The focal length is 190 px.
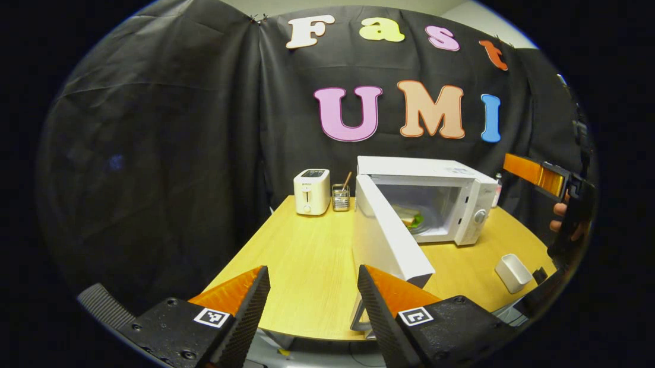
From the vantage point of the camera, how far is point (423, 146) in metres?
0.784

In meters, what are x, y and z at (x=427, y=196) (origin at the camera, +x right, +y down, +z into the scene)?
(0.353, 0.047, 0.600)

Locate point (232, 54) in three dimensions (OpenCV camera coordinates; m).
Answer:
(-0.395, -0.644, 0.560)

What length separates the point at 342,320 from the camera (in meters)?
0.266

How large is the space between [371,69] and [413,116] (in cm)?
31.0

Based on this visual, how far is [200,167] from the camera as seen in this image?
0.514 m

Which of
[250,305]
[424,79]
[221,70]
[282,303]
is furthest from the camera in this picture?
[424,79]

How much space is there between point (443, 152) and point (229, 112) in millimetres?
958

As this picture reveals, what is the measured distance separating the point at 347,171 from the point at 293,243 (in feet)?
1.582

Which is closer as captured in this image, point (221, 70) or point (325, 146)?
point (221, 70)

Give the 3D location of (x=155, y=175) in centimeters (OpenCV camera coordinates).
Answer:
(-45.4, -2.8, 35.1)

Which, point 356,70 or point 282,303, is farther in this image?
point 356,70

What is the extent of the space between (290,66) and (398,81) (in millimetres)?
510

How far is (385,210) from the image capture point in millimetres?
244

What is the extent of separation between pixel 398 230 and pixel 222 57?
2.866ft

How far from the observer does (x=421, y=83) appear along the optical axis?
0.682 meters

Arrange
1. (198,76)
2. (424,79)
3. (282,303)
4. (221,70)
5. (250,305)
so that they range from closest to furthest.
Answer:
(250,305) → (282,303) → (198,76) → (221,70) → (424,79)

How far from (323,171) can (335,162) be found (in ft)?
0.381

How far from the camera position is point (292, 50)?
70.3 centimetres

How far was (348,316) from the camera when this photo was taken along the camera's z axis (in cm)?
27.5

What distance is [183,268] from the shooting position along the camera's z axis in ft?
1.316

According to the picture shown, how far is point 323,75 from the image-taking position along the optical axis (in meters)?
0.742

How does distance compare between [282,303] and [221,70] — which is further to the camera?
[221,70]
